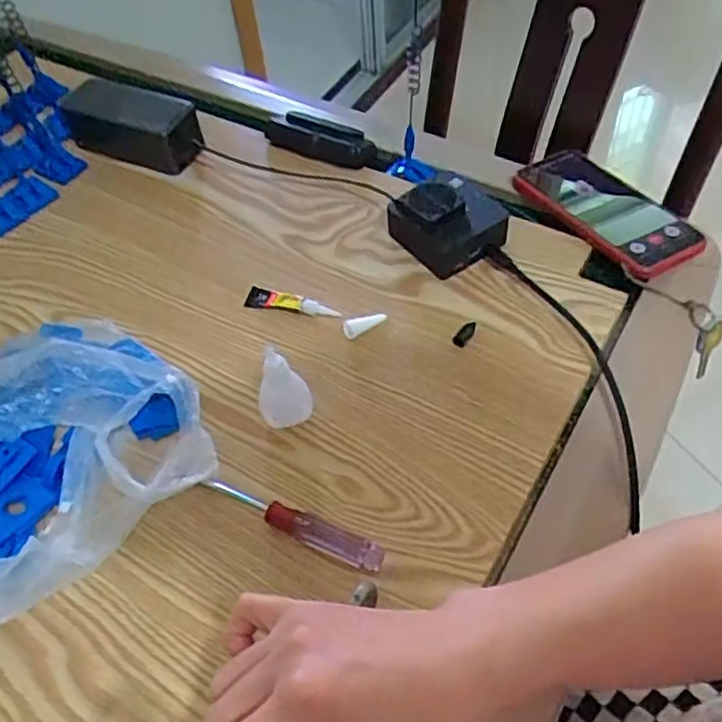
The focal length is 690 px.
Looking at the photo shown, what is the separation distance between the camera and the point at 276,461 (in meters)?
0.475

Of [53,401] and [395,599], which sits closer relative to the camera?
[395,599]

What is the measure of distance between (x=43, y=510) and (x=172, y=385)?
0.117 m

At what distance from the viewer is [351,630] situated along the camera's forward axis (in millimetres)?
288

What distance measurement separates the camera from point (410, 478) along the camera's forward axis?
0.461 m

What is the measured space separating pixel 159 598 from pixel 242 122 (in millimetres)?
486

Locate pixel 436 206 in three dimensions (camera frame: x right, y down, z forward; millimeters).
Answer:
(61, -124, 555)

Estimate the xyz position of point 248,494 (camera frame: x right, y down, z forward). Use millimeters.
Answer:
(-74, 88, 457)

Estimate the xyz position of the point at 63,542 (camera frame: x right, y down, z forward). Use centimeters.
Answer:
(-18.3, 11.2, 42.6)

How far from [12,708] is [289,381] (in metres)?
0.248

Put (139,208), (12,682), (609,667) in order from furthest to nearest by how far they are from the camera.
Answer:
1. (139,208)
2. (12,682)
3. (609,667)

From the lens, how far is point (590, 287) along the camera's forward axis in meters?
0.552

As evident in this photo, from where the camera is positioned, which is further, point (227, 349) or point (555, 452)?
point (227, 349)

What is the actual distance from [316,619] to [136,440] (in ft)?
0.808

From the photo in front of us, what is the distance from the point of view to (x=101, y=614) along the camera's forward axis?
42.0cm

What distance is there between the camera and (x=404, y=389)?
19.89 inches

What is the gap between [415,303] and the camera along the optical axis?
55.4cm

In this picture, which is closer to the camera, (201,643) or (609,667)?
(609,667)

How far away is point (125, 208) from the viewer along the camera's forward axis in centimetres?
64.1

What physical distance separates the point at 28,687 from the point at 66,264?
1.145 ft

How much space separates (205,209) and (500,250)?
0.269 metres

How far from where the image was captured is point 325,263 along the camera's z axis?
0.586 meters

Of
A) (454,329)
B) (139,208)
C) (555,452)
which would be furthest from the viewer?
(139,208)
